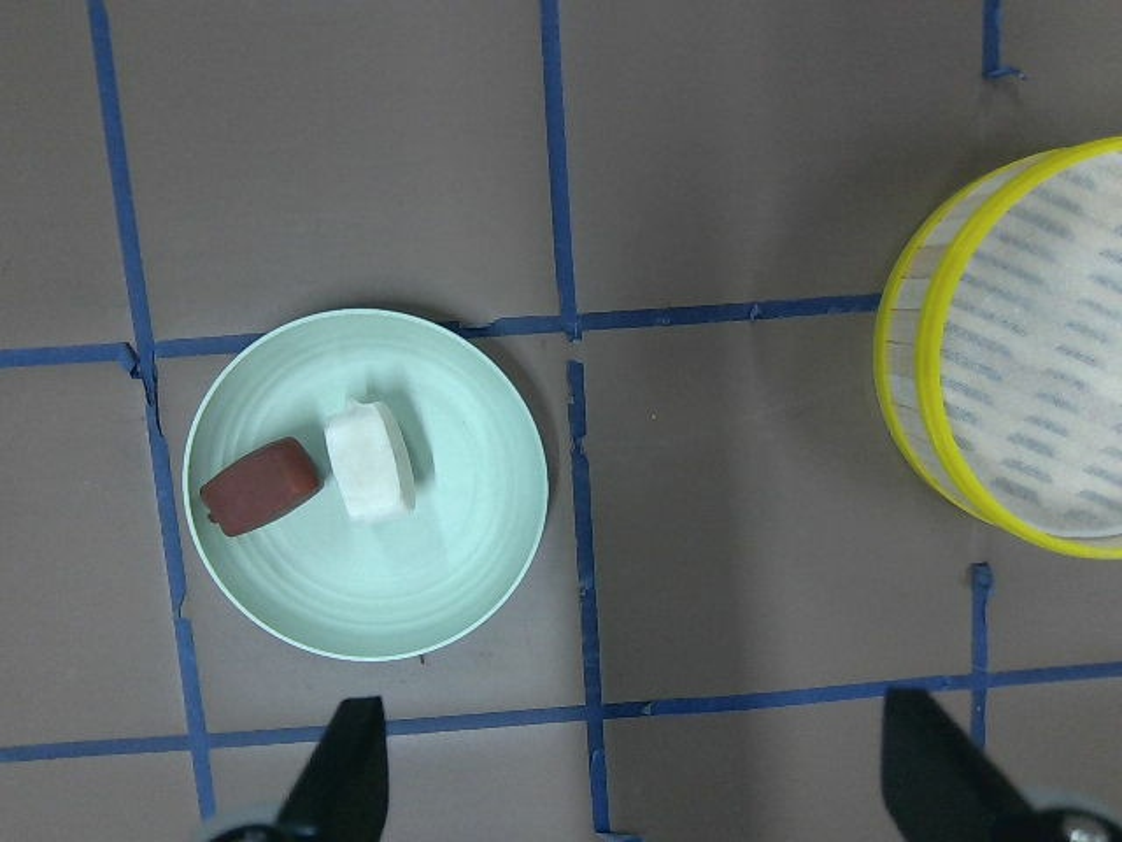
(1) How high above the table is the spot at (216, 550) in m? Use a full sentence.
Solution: The spot at (216, 550) is 0.022m above the table.
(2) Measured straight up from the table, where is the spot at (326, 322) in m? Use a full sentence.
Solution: The spot at (326, 322) is 0.024m above the table.
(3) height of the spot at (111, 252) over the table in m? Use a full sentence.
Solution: The spot at (111, 252) is 0.000m above the table.
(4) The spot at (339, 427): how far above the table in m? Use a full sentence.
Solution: The spot at (339, 427) is 0.035m above the table.
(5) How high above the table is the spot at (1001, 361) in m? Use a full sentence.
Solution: The spot at (1001, 361) is 0.028m above the table.
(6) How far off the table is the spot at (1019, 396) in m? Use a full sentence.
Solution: Relative to the table, the height of the spot at (1019, 396) is 0.028m.
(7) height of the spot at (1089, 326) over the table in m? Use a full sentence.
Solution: Relative to the table, the height of the spot at (1089, 326) is 0.026m.
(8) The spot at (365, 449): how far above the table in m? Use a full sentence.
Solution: Relative to the table, the height of the spot at (365, 449) is 0.038m.
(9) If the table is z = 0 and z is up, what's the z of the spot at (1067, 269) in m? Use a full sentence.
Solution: The spot at (1067, 269) is 0.027m above the table.
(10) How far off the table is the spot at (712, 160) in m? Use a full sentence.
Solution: Relative to the table, the height of the spot at (712, 160) is 0.000m.
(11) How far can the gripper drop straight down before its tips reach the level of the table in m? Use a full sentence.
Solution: The tool tip's height over the table is 0.322m.
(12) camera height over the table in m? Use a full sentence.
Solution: The lens's height over the table is 0.472m.
